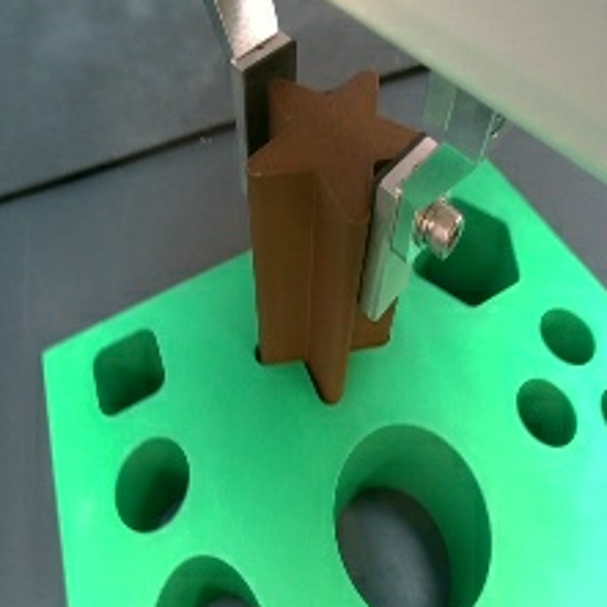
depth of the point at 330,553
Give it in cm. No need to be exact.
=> roughly 14 centimetres
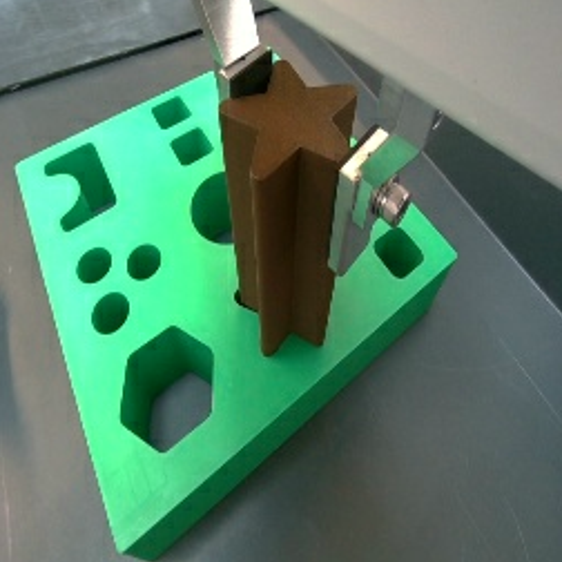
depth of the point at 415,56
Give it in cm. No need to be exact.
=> roughly 7 centimetres
